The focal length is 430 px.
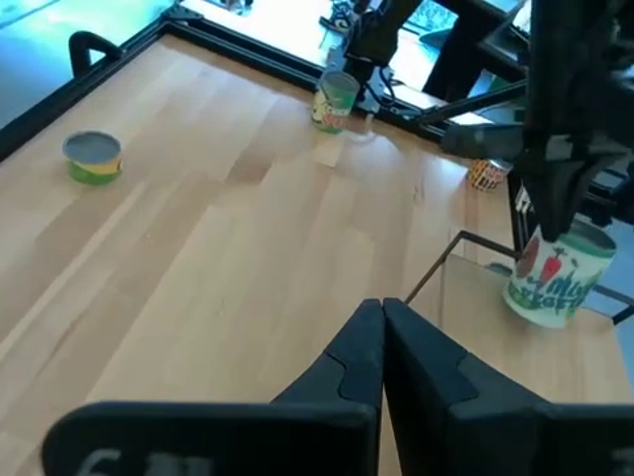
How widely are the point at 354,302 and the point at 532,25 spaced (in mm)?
361

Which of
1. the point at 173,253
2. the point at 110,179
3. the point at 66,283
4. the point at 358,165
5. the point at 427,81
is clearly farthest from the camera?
the point at 427,81

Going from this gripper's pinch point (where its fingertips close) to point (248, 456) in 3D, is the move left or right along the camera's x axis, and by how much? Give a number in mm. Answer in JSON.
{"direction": "left", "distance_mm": 21}

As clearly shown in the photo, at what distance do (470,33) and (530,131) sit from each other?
95.2 cm

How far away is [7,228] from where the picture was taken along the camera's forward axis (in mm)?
485

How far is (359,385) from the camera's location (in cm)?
6.2

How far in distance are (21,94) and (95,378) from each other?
1.891 metres

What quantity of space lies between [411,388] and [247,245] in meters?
0.497

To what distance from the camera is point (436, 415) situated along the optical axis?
2.41 inches

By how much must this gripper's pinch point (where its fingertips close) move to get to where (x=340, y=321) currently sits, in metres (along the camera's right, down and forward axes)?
(0.014, 0.083, 0.414)

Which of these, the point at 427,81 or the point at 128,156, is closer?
the point at 128,156

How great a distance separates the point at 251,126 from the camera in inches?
28.18

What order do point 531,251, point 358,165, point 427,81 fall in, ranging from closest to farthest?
point 531,251 < point 358,165 < point 427,81

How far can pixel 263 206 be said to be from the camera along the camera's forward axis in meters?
0.609

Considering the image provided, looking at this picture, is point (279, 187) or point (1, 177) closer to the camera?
point (1, 177)

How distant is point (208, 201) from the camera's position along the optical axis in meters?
0.587

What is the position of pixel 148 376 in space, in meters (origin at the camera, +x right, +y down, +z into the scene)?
(-0.165, 0.136, 0.425)

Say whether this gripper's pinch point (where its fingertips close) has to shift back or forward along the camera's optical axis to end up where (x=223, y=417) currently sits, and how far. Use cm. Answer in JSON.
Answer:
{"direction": "back", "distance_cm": 7.3}

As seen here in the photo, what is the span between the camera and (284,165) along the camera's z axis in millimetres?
676

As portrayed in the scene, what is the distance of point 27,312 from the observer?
433 millimetres

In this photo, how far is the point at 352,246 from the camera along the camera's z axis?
1.992ft

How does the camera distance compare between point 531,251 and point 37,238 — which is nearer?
point 531,251

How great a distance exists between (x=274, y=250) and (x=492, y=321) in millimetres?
287

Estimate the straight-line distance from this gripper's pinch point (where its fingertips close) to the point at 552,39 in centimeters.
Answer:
26.7

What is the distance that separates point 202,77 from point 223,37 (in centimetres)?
14.1

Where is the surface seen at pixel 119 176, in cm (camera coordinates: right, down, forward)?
(-25.9, -8.1, 57.3)

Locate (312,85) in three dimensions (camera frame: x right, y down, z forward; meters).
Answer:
(-0.008, -0.294, 0.828)
